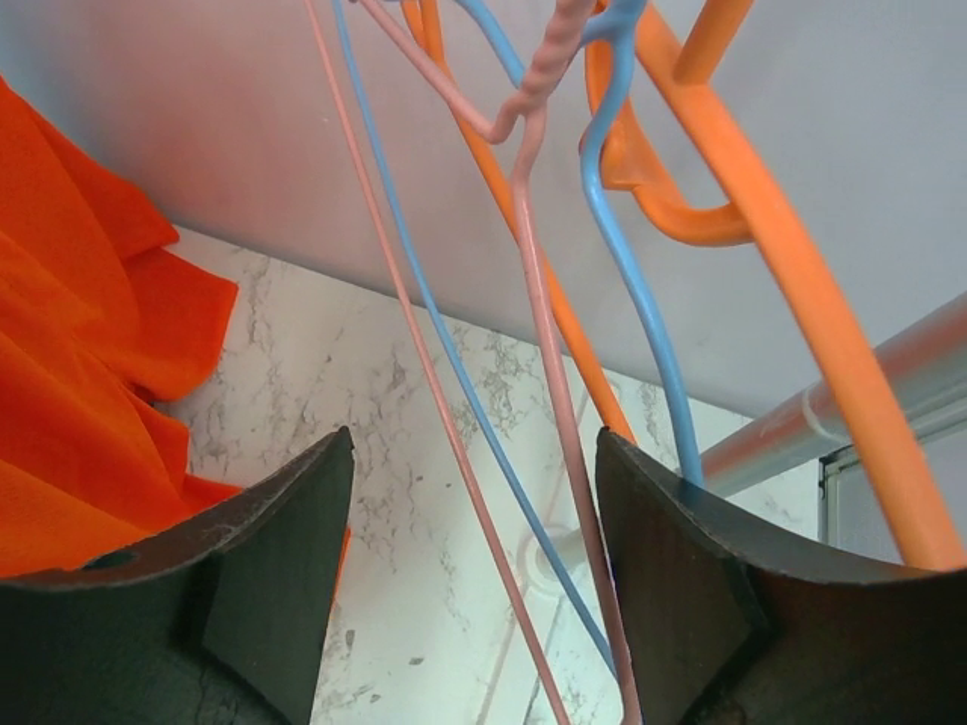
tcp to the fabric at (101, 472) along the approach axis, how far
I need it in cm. 7.5
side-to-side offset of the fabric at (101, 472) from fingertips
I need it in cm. left 19.4
